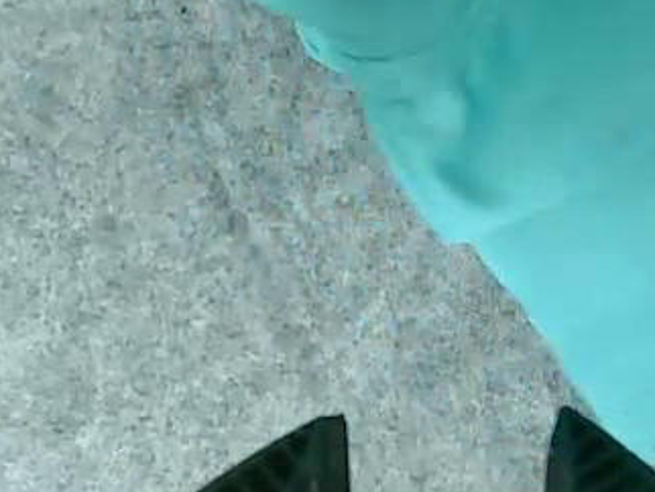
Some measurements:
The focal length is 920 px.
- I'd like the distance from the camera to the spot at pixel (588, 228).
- 20.3 centimetres.
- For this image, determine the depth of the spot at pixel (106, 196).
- 21.3 centimetres.
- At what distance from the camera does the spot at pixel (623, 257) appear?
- 20.5 centimetres.
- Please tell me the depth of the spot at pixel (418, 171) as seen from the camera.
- 20.3 centimetres.
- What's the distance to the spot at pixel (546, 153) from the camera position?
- 19.9 centimetres.
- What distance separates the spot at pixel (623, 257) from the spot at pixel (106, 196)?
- 11.8 centimetres.
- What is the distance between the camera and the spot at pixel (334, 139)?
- 20.4 centimetres.
